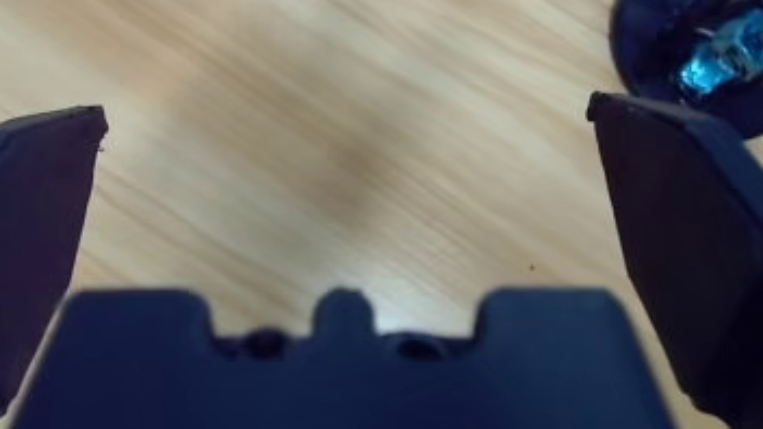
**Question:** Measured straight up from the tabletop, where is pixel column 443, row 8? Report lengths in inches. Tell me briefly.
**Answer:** It's 0.0 inches up.

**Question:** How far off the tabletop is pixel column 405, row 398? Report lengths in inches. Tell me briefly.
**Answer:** It's 10.6 inches up.

